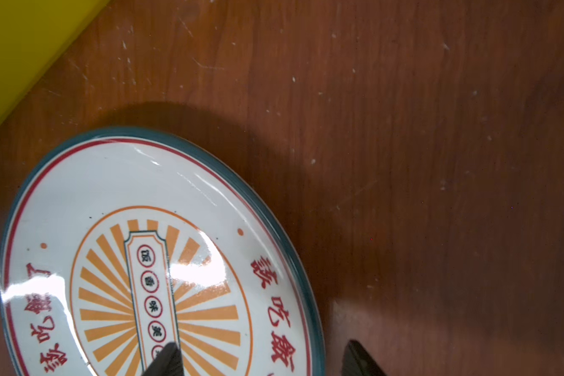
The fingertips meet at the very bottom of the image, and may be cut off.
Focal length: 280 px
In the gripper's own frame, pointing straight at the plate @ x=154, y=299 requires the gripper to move down.
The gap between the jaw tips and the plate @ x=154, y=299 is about 87 millimeters.
